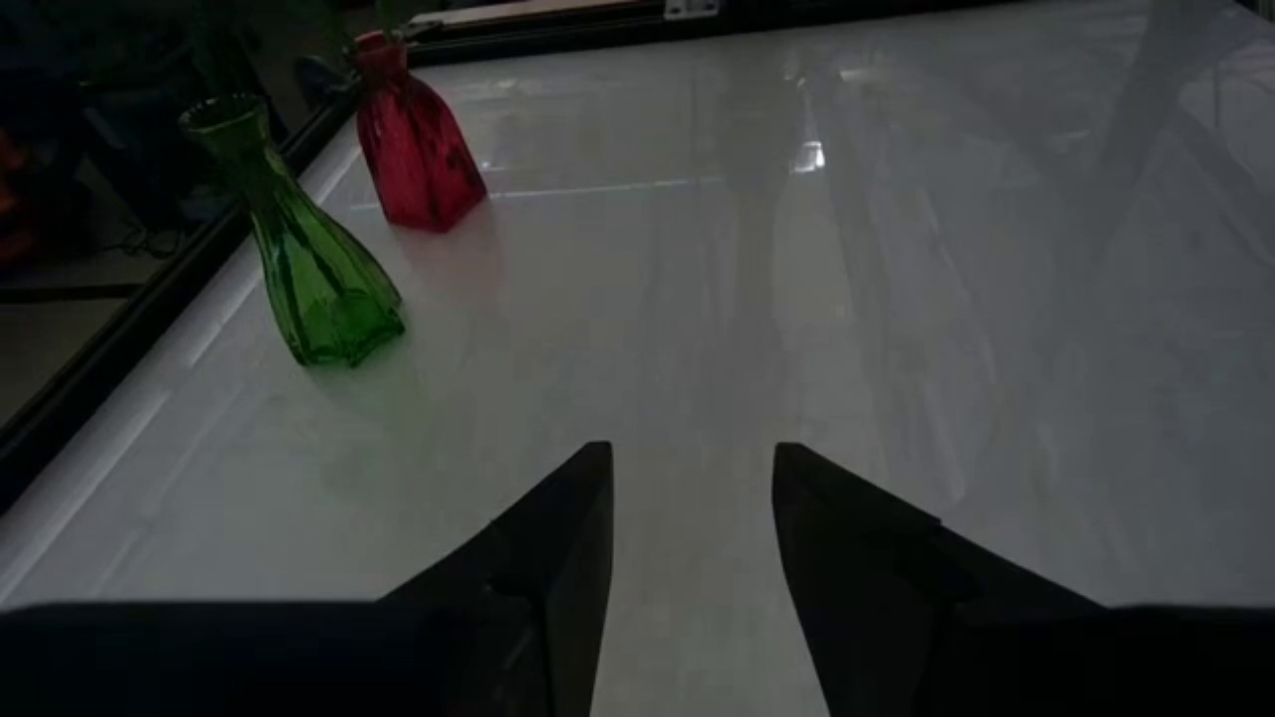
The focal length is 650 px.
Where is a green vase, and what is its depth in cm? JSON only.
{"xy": [333, 295], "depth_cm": 30.4}
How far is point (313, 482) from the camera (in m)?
0.29
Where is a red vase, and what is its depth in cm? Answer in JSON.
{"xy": [427, 178], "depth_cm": 39.4}
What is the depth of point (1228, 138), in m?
0.38
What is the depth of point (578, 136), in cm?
48.7
